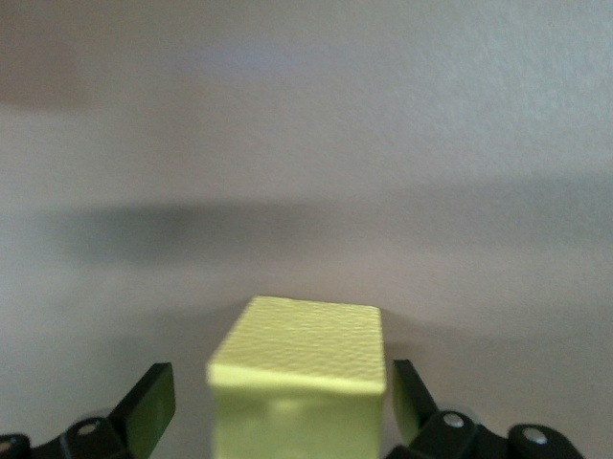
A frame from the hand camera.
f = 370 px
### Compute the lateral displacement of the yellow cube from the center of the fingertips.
0.3 in to the right

